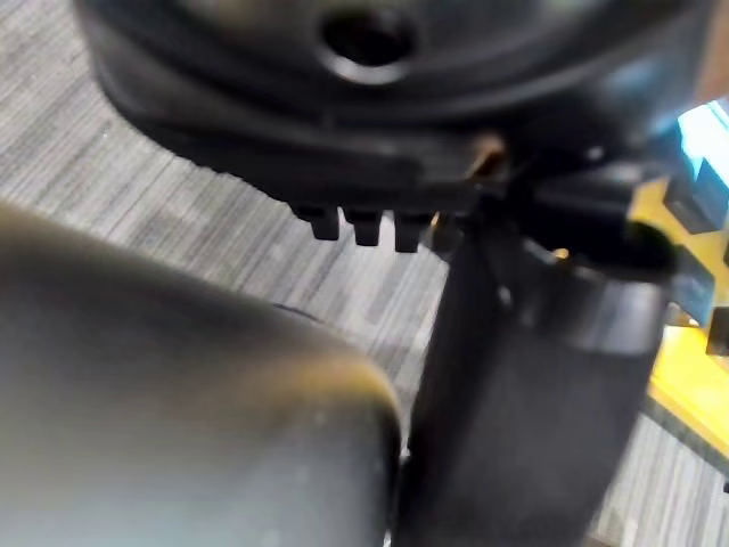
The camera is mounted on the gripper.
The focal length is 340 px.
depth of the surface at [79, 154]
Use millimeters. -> Around 522 millimeters
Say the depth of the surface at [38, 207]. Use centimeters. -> Around 50.0 centimeters
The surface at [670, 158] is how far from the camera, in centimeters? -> Around 5.1 centimeters
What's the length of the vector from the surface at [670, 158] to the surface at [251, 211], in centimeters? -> Around 62.2 centimeters
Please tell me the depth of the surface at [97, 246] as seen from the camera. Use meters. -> Around 0.061 meters
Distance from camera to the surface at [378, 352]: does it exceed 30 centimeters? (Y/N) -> Y
